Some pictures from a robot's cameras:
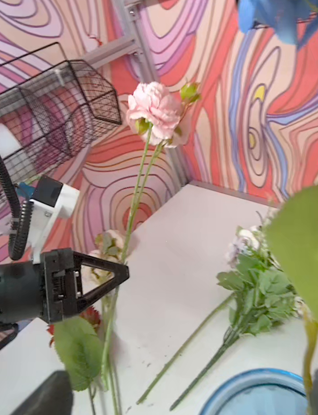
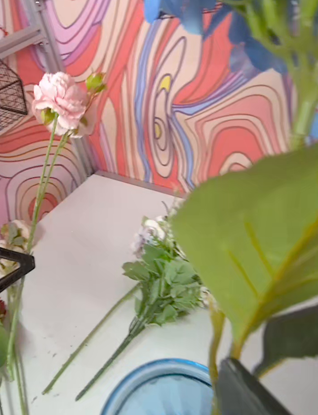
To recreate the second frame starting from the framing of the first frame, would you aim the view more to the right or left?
right
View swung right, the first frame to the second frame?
yes
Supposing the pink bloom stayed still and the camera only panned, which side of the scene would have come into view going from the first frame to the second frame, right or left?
right
